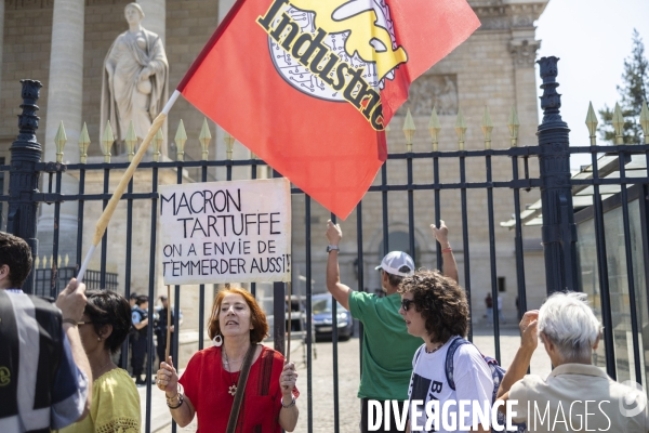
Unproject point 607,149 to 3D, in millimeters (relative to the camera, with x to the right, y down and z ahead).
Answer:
(2039, -479, 4352)

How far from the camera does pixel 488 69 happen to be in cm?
2727

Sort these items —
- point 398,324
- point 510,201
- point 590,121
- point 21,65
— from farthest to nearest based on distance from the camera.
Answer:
1. point 510,201
2. point 21,65
3. point 590,121
4. point 398,324

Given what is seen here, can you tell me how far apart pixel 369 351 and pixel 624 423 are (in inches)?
67.6

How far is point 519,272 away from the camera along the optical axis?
14.2ft

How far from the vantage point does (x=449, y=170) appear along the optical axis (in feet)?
81.1

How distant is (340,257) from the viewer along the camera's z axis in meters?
27.2

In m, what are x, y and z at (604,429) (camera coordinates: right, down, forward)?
(1.04, 0.79, 2.25)

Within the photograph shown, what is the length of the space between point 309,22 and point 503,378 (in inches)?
94.3

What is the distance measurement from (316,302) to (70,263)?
9745mm

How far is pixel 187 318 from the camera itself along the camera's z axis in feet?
41.7

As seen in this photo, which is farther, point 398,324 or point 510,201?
point 510,201

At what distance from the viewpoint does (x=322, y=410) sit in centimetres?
826

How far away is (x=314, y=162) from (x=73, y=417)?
2181mm

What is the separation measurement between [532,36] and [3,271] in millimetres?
28203

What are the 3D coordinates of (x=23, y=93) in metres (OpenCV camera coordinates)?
(-2.29, -0.93, 4.59)

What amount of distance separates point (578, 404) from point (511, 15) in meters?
28.2

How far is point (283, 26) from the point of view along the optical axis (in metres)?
3.79

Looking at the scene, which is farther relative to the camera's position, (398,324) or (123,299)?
(398,324)

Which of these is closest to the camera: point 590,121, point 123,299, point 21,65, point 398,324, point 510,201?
point 123,299

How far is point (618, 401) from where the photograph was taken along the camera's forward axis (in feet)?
7.41

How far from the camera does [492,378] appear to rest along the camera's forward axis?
2.83 m

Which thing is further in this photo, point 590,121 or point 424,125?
point 424,125
